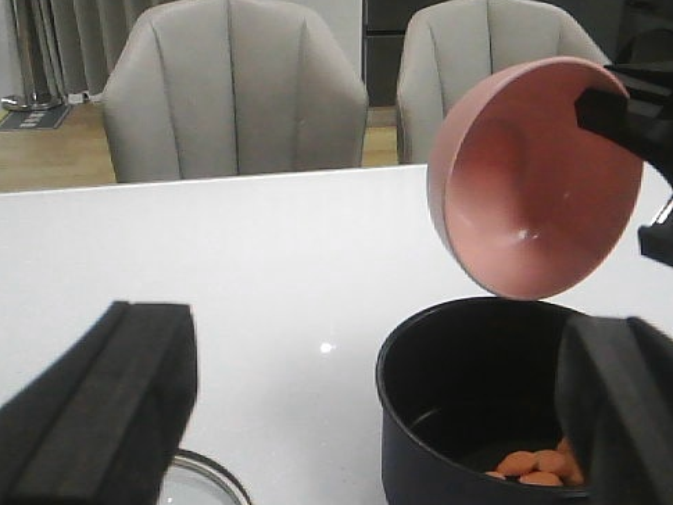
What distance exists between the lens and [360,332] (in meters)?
0.588

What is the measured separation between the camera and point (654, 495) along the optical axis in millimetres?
78

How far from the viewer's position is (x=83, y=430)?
0.083m

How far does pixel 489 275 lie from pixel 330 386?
0.200 metres

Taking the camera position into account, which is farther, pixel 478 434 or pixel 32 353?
pixel 32 353

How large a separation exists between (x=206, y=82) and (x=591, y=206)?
40.88 inches

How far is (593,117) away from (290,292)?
1.197 feet

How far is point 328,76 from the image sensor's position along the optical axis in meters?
1.265

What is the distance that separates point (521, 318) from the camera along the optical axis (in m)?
0.456

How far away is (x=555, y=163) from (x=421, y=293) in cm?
27.4

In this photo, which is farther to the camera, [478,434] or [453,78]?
[453,78]

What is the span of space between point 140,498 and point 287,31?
4.222 feet

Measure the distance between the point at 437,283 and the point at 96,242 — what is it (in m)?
0.361

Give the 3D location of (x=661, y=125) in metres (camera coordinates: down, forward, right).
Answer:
(-0.061, 0.318, 0.157)

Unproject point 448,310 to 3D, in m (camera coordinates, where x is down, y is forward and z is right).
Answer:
(0.039, 0.459, 0.076)

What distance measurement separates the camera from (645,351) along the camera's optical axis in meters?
0.095

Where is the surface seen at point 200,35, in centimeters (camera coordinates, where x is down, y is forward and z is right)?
(-41.0, 127.7, -25.7)

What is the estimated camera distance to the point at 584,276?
37.3 cm

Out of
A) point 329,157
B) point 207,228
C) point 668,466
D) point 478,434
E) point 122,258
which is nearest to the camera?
point 668,466

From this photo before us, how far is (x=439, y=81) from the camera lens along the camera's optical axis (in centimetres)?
131.7

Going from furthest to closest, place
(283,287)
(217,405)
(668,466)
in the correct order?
1. (283,287)
2. (217,405)
3. (668,466)

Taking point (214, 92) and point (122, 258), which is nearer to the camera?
point (122, 258)

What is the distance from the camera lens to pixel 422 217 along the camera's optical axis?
30.95 inches
